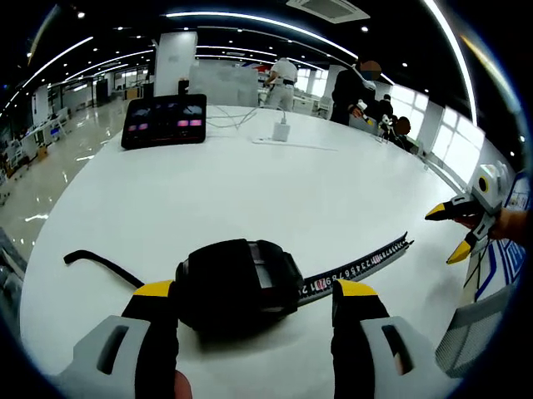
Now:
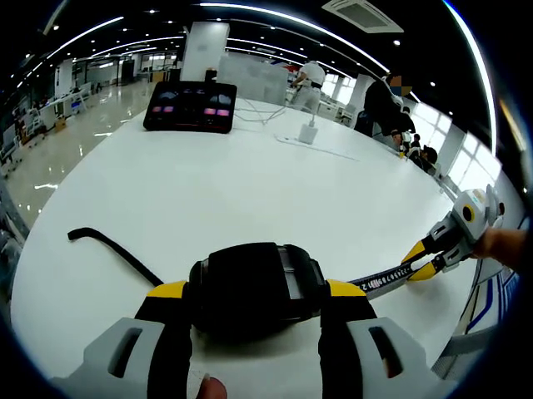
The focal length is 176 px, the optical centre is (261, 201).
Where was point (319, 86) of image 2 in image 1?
[291, 83]
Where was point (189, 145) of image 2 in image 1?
[166, 159]
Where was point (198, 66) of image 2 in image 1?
[170, 77]
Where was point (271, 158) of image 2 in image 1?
[246, 160]
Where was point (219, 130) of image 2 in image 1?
[194, 141]
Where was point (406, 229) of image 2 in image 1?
[391, 210]
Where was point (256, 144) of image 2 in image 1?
[230, 149]
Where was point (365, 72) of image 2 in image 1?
[336, 62]
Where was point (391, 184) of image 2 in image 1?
[371, 169]
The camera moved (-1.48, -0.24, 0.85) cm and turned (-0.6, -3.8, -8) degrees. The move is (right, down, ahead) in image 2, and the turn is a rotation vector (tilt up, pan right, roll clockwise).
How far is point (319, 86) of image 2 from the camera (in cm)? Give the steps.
Same point in image 1: (291, 83)
Lens distortion: too large to triangulate
Depth by eye ≈ 213.1 cm
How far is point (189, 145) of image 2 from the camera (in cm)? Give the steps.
Same point in image 1: (166, 159)
Lens distortion: too large to triangulate
Depth by eye ≈ 32.6 cm
